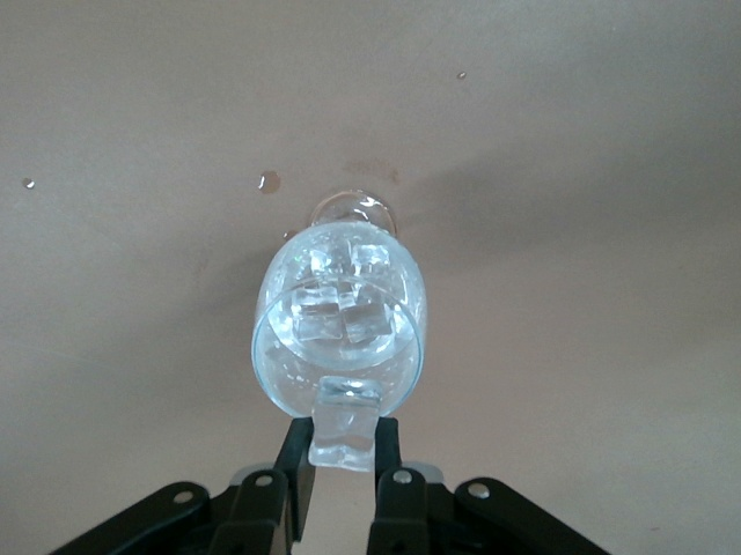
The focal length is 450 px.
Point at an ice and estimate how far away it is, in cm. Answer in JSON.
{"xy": [345, 409], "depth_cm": 15.7}
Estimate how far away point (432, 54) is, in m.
0.307
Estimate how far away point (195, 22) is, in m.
0.300
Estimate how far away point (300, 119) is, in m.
0.320
